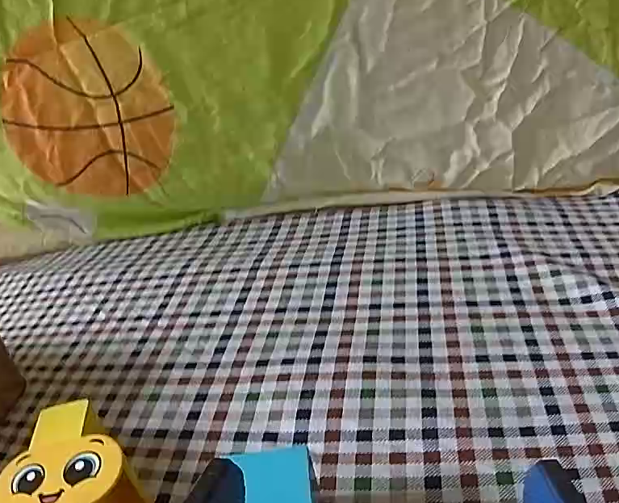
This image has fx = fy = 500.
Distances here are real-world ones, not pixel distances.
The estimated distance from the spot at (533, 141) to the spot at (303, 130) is 17.7 cm.
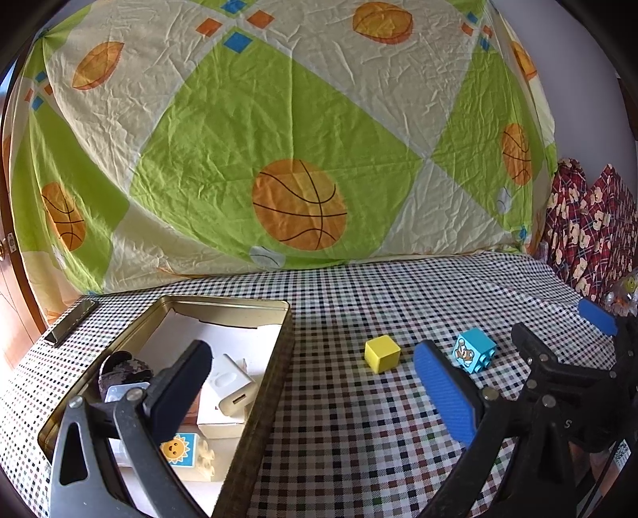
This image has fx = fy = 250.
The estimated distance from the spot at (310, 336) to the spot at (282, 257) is 18.6 cm.
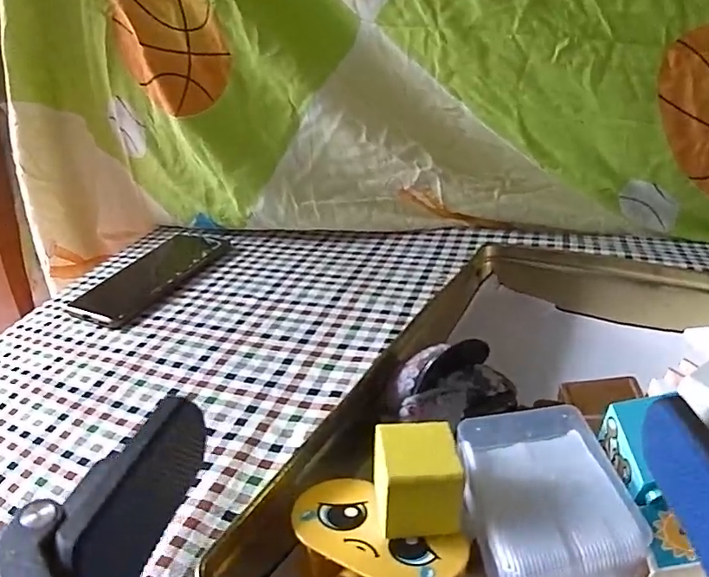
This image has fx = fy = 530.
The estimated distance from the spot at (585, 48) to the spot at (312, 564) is 39.6 cm.
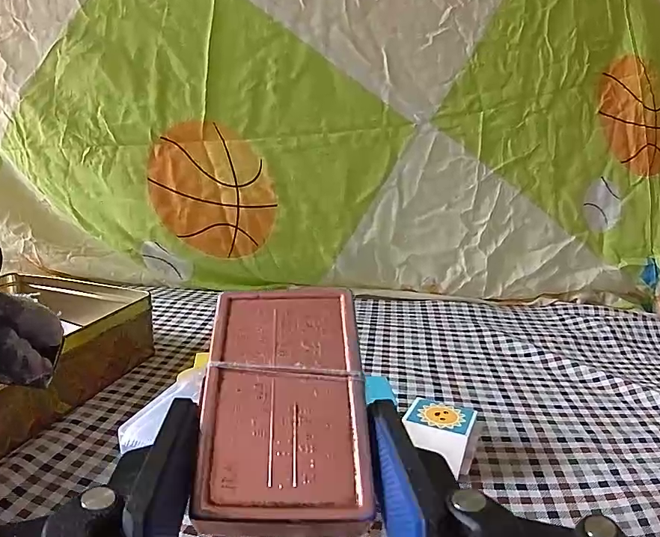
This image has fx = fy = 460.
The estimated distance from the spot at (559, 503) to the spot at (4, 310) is 26.3 cm.
